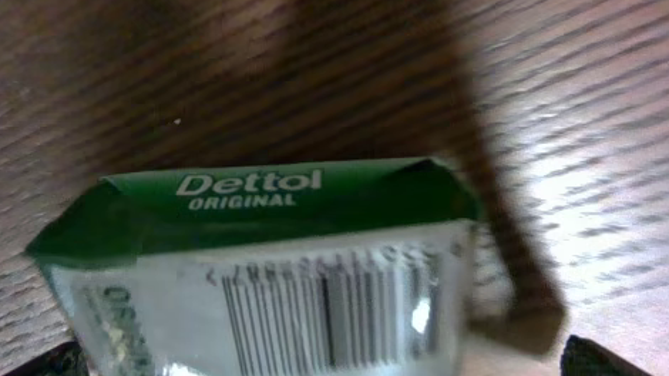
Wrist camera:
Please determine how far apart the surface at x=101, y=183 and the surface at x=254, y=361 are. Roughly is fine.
37 millimeters or so.
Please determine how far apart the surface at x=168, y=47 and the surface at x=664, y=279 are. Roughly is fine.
103 millimeters or so.
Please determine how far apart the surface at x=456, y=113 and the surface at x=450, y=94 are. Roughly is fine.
3 millimeters or so.
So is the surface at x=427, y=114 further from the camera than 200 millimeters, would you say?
no
